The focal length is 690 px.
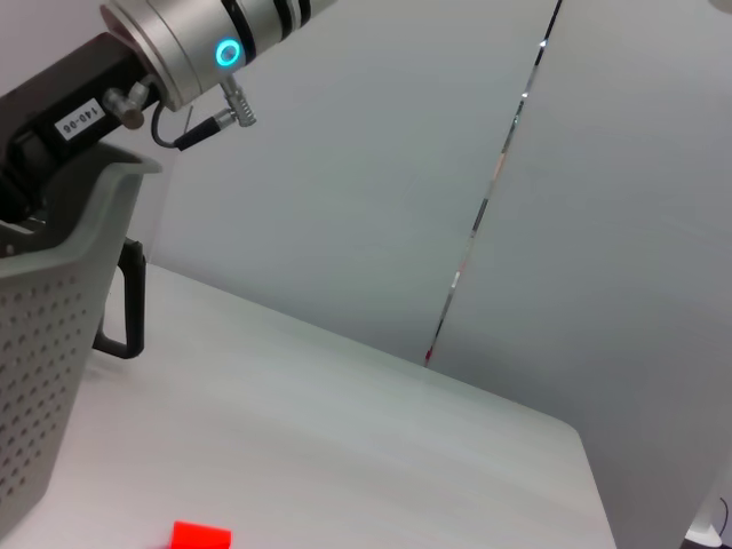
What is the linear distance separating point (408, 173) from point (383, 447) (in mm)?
396

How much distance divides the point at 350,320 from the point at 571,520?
409 mm

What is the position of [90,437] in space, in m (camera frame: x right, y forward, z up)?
(-0.170, 0.448, -0.101)

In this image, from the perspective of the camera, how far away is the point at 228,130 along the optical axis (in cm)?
87.2

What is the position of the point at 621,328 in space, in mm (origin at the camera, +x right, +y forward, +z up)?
(327, 873, -62)

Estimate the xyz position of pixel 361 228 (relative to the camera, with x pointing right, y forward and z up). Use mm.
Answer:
(5, 879, 65)

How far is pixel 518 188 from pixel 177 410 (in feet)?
1.694

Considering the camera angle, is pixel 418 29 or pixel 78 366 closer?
pixel 78 366

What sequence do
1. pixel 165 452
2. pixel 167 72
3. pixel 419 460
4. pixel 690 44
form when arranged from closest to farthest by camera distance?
pixel 167 72 < pixel 165 452 < pixel 419 460 < pixel 690 44

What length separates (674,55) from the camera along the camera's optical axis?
2.685 feet

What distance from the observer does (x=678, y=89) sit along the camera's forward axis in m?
0.825

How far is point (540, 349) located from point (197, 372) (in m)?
0.467

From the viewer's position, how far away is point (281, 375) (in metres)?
0.659

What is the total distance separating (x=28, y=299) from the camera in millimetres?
270

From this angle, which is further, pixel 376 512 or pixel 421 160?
pixel 421 160

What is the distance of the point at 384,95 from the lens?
0.849 metres

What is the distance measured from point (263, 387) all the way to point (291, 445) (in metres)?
0.102

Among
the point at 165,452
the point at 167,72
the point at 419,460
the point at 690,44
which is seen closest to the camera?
the point at 167,72

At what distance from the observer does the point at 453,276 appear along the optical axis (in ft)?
2.896

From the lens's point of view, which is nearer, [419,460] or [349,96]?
[419,460]

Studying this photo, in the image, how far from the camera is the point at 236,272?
0.901 m

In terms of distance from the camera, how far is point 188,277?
90.8 cm

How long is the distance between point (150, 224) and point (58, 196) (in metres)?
0.506
